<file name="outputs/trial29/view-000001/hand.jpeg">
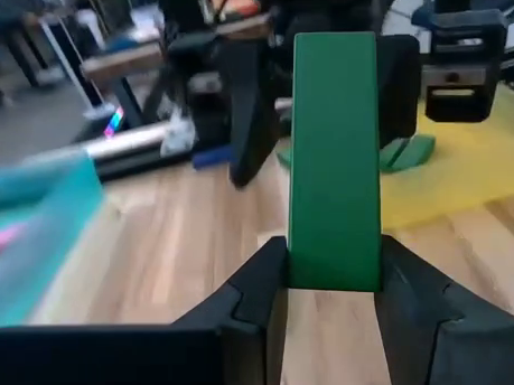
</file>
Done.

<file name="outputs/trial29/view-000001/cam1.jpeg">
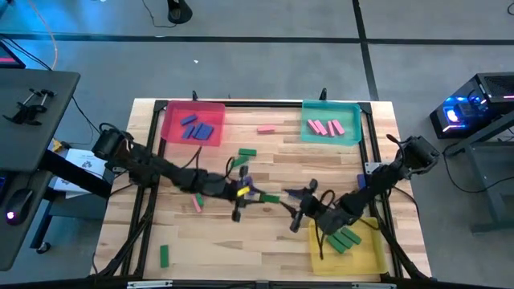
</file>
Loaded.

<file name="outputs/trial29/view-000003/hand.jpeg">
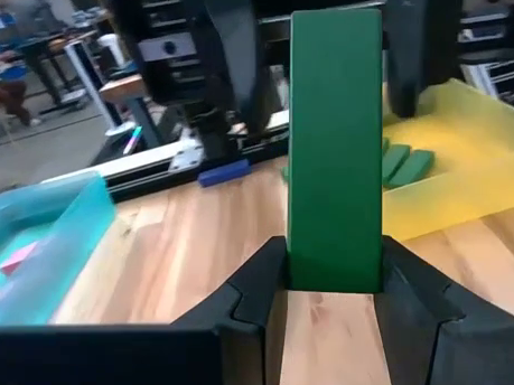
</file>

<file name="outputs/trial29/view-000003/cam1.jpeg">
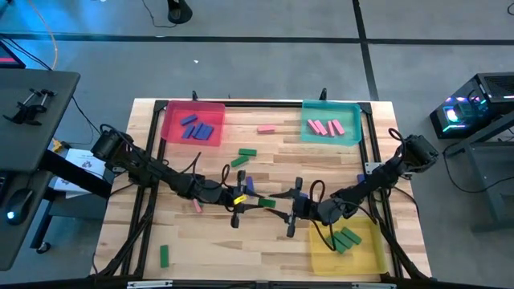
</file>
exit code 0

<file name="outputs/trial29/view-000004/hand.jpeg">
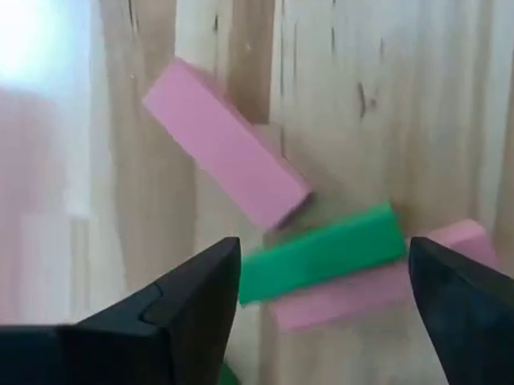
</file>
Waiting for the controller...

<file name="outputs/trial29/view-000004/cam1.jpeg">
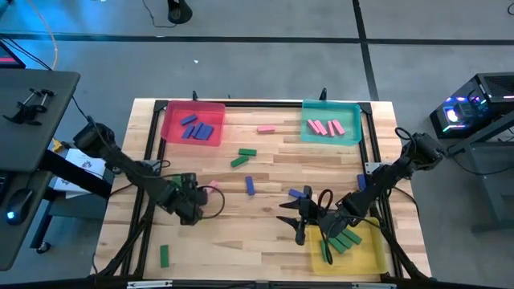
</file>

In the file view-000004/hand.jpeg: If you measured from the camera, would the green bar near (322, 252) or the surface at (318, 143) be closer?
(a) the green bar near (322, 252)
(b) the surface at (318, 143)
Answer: a
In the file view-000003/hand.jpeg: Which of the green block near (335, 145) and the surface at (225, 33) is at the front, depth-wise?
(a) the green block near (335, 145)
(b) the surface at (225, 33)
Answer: a
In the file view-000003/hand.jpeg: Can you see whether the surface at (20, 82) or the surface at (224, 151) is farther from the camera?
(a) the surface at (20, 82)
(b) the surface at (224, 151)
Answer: a
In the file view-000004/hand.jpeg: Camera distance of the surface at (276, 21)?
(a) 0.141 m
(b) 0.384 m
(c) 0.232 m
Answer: a
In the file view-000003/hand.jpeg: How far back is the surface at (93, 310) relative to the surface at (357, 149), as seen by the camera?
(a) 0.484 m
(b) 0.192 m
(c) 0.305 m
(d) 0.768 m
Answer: c
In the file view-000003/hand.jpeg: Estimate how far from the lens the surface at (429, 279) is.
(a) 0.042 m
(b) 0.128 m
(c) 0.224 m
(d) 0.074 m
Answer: d
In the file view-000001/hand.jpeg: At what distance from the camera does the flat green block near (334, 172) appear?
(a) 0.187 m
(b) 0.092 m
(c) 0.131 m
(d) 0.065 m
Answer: b
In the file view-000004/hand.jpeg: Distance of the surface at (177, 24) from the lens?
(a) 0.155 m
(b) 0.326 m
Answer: a
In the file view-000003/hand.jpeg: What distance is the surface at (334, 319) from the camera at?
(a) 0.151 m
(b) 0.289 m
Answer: b
